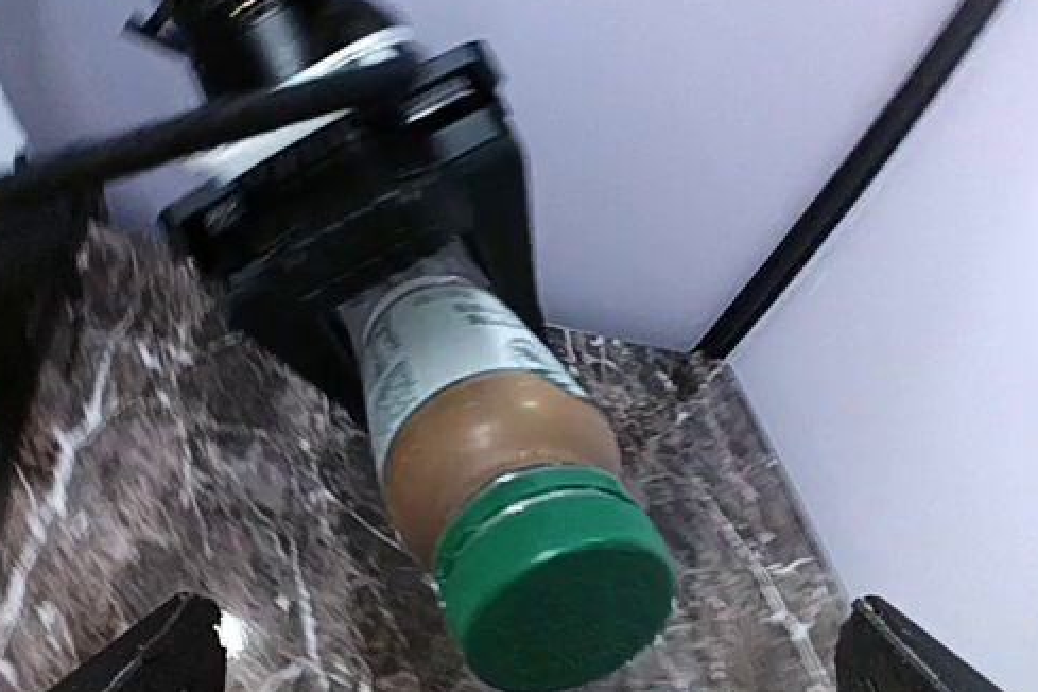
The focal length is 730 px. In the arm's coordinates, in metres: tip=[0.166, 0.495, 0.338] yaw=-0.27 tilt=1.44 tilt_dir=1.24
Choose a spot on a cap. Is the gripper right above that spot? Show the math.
Cap: pixel (552, 582)
Where the gripper would land: below the picture
Error right in the picture ≈ 0.005 m
Error up in the picture ≈ 0.014 m
Picture right, in the arm's axes = (cos(yaw), sin(yaw)) = (cos(-0.27), sin(-0.27)) = (0.964, -0.267)
Picture up, in the arm's axes = (-sin(yaw), cos(yaw)) = (0.267, 0.964)
Move = error right · picture right + error up · picture up = 0.005 · (0.964, -0.267) + 0.014 · (0.267, 0.964) = (0.009, 0.012) m
New position = tip + move = (0.166, 0.495) + (0.009, 0.012) = (0.175, 0.507) m
Distance to move = √(0.009² + 0.012²) = 0.015 m
Lined up (within 0.02 m)? 0.015 < 0.02, so yes
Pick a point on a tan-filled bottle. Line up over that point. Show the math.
Tan-filled bottle: pixel (474, 406)
Where the gripper would land: below the picture
Error right in the picture ≈ -0.009 m
Error up in the picture ≈ 0.050 m
Picture right, in the arm's axes = (cos(yaw), sin(yaw)) = (cos(-0.27), sin(-0.27)) = (0.964, -0.267)
Picture up, in the arm's axes = (-sin(yaw), cos(yaw)) = (0.267, 0.964)
Move = error right · picture right + error up · picture up = -0.009 · (0.964, -0.267) + 0.050 · (0.267, 0.964) = (0.005, 0.051) m
New position = tip + move = (0.166, 0.495) + (0.005, 0.051) = (0.171, 0.546) m
Distance to move = √(0.005² + 0.051²) = 0.051 m
Lined up before the move (within 0.02 m)? 0.051 ≥ 0.02, so no
